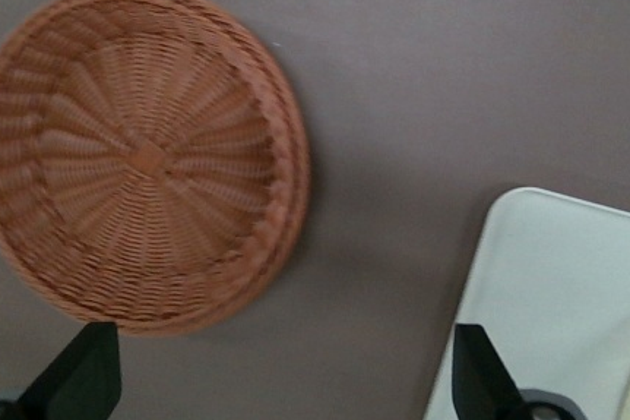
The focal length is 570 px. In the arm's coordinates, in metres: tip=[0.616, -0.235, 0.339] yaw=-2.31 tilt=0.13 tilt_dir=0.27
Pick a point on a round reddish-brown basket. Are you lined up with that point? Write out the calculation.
Round reddish-brown basket: at (142, 154)
Going straight down, the gripper lands at: (359, 169)
Offset right in the image ~ -0.191 m
Offset up in the image ~ 0.015 m
Image right, in the arm's axes = (cos(yaw), sin(yaw)) = (cos(-2.31), sin(-2.31)) = (-0.674, -0.739)
Image up, in the arm's axes = (-sin(yaw), cos(yaw)) = (0.739, -0.674)
Move = offset right * image right + offset up * image up = -0.191 * (-0.674, -0.739) + 0.015 * (0.739, -0.674) = (0.140, 0.131) m
Goal = tip + move = (0.616, -0.235) + (0.140, 0.131) = (0.756, -0.104) m
Distance to move = sqrt(0.140**2 + 0.131**2) = 0.192 m
Lined up (within 0.02 m)? 0.192 >= 0.02, so no
